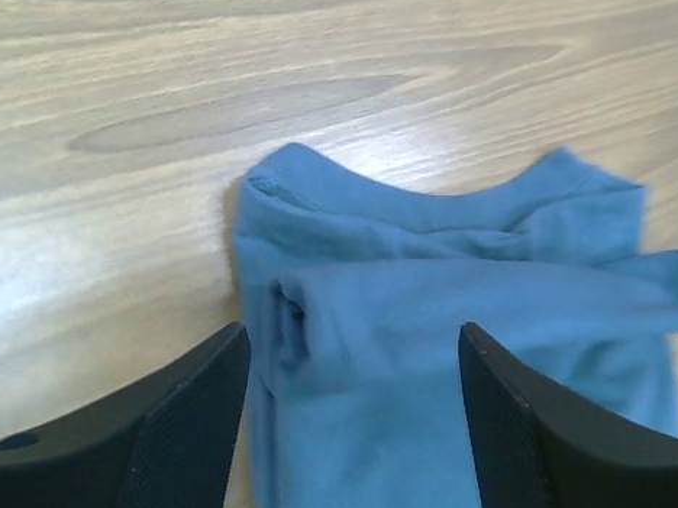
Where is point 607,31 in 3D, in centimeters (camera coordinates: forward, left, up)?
(33.9, -16.5, 13.7)

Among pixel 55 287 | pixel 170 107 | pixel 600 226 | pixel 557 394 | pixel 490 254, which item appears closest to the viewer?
pixel 557 394

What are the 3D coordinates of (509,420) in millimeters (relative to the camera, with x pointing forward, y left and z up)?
(90, -28, -27)

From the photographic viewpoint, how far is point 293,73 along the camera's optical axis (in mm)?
263

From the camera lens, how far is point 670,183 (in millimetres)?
349

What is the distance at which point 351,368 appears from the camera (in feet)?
0.738

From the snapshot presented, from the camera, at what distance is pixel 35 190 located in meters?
0.222

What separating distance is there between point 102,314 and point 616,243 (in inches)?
10.58

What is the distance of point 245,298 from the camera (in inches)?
9.57

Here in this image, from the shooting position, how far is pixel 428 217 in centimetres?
28.0

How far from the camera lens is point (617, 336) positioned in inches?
10.73

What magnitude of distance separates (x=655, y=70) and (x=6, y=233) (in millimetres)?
370

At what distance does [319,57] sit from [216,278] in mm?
114

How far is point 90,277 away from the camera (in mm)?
226

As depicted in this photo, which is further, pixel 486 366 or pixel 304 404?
pixel 304 404

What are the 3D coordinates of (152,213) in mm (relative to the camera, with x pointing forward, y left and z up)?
(236, 76, 16)

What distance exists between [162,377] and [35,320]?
13.9cm

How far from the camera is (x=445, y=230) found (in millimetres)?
279

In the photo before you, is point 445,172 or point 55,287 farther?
point 445,172

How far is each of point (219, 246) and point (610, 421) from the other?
0.623 feet

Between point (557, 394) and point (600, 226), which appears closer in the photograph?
point (557, 394)

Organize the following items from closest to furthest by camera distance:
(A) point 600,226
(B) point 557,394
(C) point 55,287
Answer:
(B) point 557,394 < (C) point 55,287 < (A) point 600,226

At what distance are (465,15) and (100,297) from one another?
0.751 ft
